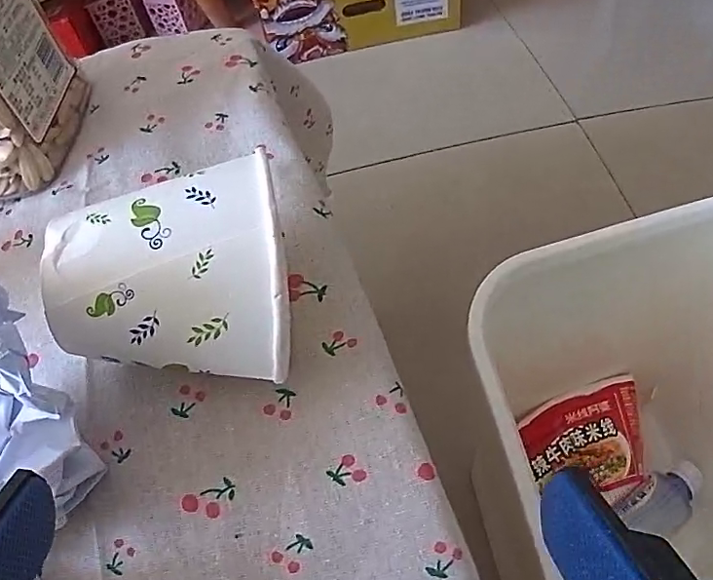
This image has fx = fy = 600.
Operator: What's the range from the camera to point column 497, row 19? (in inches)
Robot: Roughly 31.6 in.
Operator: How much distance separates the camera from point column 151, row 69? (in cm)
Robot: 31.2 cm.
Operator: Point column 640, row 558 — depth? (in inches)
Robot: Approximately 3.0 in.
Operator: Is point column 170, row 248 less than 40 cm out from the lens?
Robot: Yes.
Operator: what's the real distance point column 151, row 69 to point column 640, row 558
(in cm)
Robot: It comes to 32.8 cm.
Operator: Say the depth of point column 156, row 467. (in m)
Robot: Point column 156, row 467 sits about 0.198 m away.
